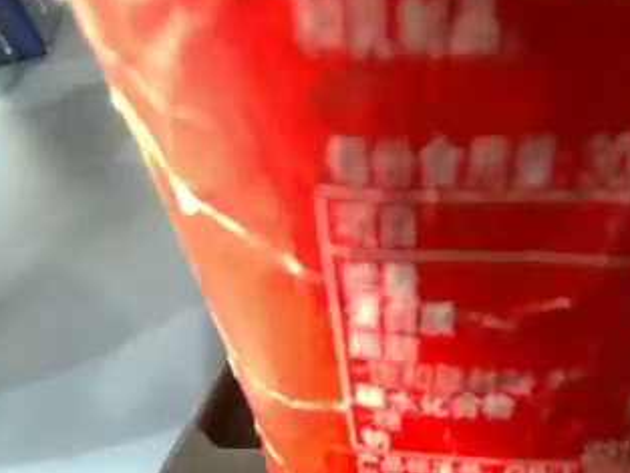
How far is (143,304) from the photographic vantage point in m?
0.20

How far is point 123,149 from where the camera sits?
0.838ft

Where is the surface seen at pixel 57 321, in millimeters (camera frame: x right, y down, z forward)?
(-76, 26, 205)

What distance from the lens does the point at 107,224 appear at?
0.23 metres

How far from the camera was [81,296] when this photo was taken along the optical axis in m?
0.21

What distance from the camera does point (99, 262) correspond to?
0.22 metres

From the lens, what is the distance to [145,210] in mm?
230

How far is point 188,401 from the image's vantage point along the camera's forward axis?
18.0 centimetres

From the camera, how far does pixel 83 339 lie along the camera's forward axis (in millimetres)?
199

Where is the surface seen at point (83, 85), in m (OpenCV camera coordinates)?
(-0.096, -0.063, 0.292)

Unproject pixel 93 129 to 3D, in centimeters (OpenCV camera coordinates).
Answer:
(-8.5, -4.1, 26.8)

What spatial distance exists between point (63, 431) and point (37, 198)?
97 millimetres

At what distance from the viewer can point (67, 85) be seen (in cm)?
29.4
